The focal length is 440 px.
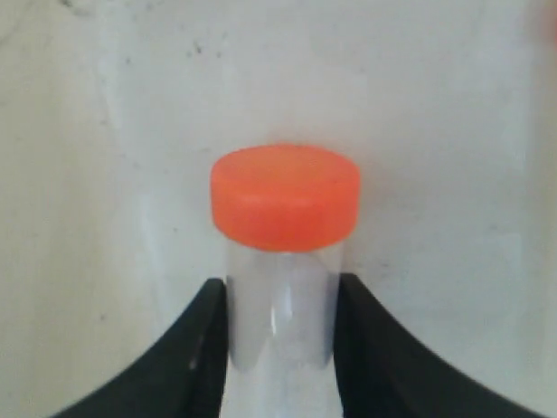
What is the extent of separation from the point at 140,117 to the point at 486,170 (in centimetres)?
9.7

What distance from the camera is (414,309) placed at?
0.136 meters

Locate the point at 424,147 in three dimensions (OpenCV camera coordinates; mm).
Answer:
(39, -16, 118)

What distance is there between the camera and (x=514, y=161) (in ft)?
0.374

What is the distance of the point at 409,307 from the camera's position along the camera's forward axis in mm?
136

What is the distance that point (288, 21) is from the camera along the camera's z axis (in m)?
0.113

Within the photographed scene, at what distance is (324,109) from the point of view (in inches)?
4.71

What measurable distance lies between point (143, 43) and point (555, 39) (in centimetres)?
10.2

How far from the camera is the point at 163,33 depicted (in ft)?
0.391

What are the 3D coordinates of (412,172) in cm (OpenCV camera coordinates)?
(3.7, -1.0, 12.1)

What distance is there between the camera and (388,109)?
0.381 ft

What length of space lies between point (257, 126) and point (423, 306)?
0.238 ft

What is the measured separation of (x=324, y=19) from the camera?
111mm

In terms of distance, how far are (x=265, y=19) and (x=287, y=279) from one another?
0.218ft

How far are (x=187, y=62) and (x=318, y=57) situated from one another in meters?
0.036

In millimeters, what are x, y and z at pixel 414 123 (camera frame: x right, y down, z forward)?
(36, -22, 116)

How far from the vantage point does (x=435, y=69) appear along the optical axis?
0.110 metres

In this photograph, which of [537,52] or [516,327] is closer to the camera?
[537,52]

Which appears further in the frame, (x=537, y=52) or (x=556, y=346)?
(x=556, y=346)
